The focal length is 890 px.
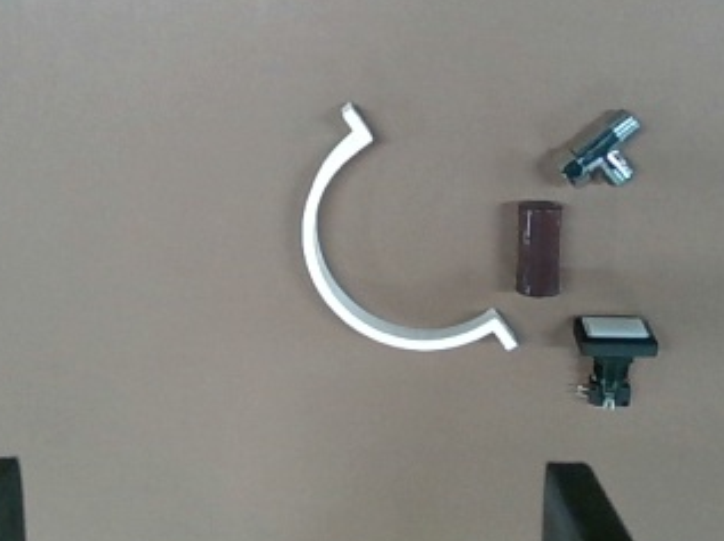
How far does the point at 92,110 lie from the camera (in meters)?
0.602

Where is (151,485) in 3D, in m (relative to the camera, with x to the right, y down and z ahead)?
(-0.159, 0.160, 0.683)

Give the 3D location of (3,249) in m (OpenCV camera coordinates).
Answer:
(-0.260, -0.015, 0.635)

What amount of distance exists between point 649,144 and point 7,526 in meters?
0.523

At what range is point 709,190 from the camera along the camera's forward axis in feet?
1.962

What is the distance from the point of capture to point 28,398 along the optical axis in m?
0.668

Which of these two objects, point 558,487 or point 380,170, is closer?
point 558,487

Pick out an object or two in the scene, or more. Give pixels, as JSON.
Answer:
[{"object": "white half-ring", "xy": [332, 293]}]

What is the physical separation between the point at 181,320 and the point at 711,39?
41.1 cm

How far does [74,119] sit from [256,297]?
0.587 ft

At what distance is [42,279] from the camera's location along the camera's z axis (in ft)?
2.100

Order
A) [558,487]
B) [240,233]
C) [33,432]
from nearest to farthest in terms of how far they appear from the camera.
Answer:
[558,487], [240,233], [33,432]

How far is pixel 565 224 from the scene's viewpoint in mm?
610

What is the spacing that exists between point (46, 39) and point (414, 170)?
268 mm

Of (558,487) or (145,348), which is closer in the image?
(558,487)

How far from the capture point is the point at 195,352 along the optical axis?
0.650m

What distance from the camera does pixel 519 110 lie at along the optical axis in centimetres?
58.9

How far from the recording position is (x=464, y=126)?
593 millimetres
